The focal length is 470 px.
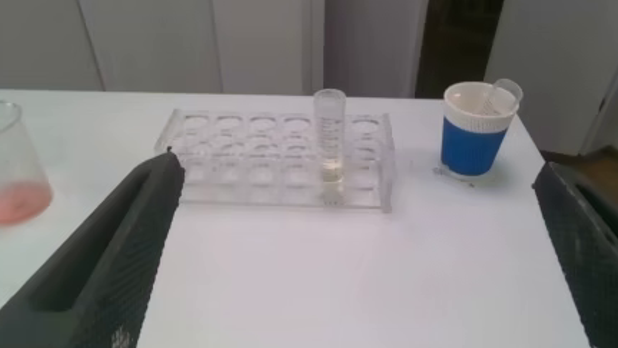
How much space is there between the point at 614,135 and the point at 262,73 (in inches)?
51.34

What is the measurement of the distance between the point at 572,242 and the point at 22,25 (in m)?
1.58

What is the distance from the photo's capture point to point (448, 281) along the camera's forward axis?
0.41 metres

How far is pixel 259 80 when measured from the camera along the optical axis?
131.1 centimetres

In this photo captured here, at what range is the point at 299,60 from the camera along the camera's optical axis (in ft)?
3.74

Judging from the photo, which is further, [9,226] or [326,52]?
[326,52]

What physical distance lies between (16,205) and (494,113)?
50.2cm

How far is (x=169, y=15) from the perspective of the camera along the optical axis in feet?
4.48

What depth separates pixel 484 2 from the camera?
2.55 m

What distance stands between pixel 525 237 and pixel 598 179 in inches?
54.87

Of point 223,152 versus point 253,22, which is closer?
point 223,152

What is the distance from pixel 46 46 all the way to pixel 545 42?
5.041ft

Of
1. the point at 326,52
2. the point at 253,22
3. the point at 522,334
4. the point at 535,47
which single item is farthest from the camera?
the point at 535,47

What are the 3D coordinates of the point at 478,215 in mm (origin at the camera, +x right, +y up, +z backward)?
(177, -44, -480)

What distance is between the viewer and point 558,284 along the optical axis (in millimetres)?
408

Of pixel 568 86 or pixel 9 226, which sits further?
pixel 568 86

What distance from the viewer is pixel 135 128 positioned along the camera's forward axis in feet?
2.00

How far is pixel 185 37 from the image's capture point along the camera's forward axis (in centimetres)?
140.0

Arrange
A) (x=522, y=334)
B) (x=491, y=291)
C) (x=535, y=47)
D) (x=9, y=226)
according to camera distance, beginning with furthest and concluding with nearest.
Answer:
(x=535, y=47) → (x=9, y=226) → (x=491, y=291) → (x=522, y=334)

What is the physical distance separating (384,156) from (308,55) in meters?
0.72

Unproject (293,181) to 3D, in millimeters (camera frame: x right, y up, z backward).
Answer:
(-16, -8, -499)

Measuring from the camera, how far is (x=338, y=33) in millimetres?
1290

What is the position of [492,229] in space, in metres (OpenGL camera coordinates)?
(0.186, -0.057, -0.462)
